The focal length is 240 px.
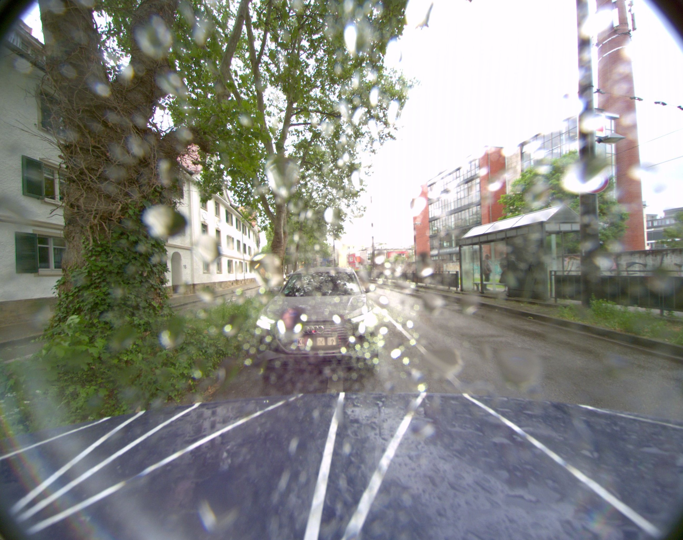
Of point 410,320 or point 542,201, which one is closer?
point 410,320

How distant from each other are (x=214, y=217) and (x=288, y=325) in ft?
83.0

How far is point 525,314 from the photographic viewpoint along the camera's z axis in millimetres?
7158

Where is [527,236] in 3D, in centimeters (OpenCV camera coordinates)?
(630, -124, 818)

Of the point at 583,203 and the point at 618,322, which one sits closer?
the point at 618,322

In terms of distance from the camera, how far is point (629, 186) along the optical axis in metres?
28.2

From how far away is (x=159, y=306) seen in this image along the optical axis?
3371 mm

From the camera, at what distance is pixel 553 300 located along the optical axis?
24.4 feet

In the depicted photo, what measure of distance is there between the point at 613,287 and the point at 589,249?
24884 millimetres

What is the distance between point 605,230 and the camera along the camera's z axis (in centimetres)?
2210

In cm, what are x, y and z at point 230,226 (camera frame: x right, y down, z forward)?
(-1393, -565, 2962)

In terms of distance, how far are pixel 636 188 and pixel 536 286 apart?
1413 inches

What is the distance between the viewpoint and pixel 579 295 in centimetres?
667

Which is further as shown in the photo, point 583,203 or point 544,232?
point 583,203

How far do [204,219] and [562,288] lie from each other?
24905 millimetres

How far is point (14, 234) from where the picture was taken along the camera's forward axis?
8760mm

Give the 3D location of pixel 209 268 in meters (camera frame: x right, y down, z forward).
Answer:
(-12.77, -0.39, 22.90)

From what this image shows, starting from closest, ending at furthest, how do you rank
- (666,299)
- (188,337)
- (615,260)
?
(188,337) < (666,299) < (615,260)

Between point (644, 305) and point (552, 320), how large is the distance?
5.51ft

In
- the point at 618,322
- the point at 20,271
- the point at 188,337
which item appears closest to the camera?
the point at 188,337

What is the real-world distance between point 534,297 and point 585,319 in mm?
2456

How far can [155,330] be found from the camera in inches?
130

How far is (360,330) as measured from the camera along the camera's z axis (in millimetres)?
3337
